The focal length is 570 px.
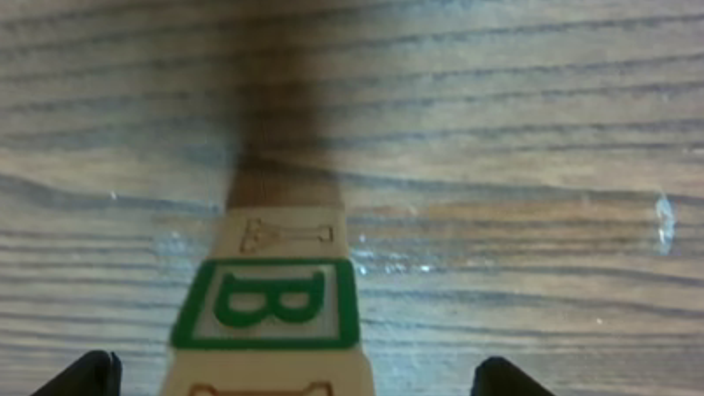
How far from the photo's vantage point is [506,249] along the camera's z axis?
0.149 m

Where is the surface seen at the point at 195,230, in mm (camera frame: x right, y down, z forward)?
(-40, 8, 141)

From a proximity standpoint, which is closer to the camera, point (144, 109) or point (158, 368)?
point (144, 109)

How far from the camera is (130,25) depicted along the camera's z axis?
12.2 cm

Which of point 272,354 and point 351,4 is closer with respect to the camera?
point 272,354

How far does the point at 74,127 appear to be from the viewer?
130 millimetres

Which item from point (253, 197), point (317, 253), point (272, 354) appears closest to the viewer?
point (272, 354)

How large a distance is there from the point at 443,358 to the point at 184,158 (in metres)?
0.088

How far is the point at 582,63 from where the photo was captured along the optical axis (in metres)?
0.132

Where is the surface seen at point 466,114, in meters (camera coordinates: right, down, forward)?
(0.027, -0.020, 0.134)

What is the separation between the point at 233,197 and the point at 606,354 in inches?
4.37

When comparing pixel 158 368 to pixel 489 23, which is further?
pixel 158 368

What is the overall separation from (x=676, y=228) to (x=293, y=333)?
0.111 m

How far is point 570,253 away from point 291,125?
0.258ft

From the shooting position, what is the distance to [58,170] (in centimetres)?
13.3

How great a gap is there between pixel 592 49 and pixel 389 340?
8.9cm

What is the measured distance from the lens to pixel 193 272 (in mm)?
146

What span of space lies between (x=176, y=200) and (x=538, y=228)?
0.299 feet

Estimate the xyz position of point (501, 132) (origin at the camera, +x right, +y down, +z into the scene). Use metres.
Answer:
(0.035, -0.016, 0.137)

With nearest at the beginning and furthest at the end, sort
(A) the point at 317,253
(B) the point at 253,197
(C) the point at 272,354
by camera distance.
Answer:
1. (C) the point at 272,354
2. (A) the point at 317,253
3. (B) the point at 253,197

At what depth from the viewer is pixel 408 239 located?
0.146 meters

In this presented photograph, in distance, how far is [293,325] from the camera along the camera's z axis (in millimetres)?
89

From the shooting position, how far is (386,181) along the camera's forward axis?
0.140 meters
